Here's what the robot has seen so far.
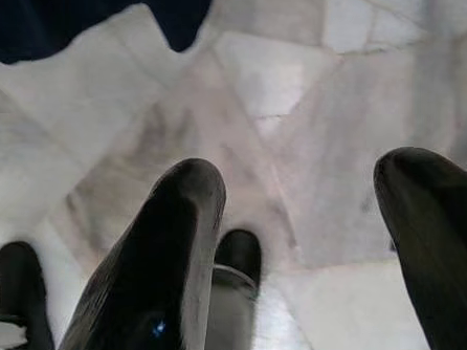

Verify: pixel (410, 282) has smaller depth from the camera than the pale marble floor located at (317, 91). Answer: Yes
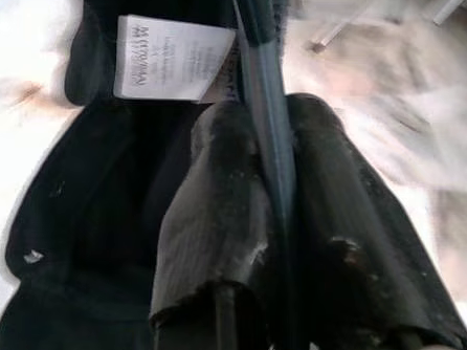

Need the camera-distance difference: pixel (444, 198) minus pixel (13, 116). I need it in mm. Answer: 230 millimetres
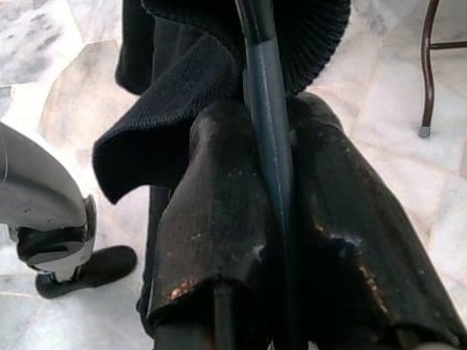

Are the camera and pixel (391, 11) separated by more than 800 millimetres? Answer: Yes
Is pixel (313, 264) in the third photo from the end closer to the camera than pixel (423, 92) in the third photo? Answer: Yes
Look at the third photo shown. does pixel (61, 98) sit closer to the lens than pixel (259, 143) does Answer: No
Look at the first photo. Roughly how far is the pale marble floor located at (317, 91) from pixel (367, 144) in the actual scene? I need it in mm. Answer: 107 millimetres
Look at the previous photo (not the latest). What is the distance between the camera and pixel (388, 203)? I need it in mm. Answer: 66 millimetres
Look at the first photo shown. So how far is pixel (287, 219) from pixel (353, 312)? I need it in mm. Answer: 162 millimetres
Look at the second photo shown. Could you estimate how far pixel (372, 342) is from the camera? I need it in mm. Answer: 69 millimetres
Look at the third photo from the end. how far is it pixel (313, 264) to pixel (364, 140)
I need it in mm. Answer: 195 millimetres
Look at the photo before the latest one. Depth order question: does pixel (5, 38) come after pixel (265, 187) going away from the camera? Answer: Yes
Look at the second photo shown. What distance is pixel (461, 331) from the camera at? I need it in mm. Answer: 68 millimetres
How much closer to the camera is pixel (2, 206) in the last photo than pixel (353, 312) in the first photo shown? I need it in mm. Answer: 266 millimetres
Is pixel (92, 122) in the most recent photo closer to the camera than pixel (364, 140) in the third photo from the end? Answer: No
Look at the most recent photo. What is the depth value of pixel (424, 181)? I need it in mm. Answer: 970 millimetres
